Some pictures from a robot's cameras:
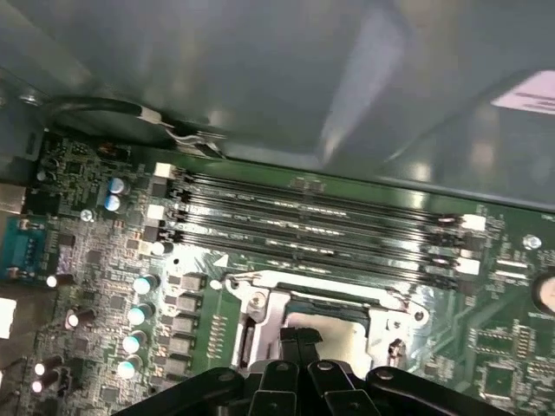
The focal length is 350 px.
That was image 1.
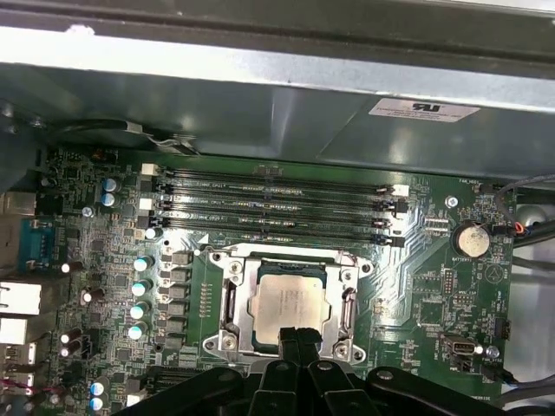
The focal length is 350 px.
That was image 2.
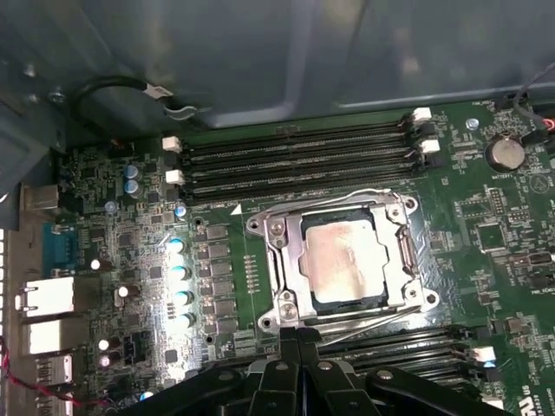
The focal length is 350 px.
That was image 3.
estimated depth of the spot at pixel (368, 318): 7.5 inches
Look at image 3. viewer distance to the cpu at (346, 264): 7.5 inches
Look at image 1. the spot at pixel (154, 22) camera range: 3.0 inches
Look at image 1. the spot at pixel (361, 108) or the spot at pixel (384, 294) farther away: The spot at pixel (384, 294)
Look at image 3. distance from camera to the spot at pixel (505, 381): 7.4 inches
